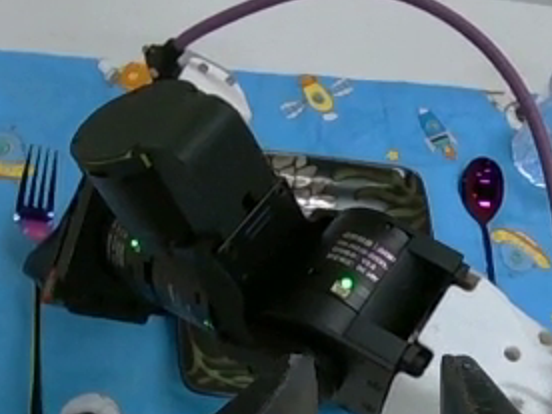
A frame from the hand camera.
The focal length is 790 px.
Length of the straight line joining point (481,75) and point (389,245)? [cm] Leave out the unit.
44.2

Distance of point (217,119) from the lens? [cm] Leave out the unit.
32.6

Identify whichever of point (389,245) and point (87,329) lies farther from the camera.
point (87,329)

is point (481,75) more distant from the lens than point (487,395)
yes

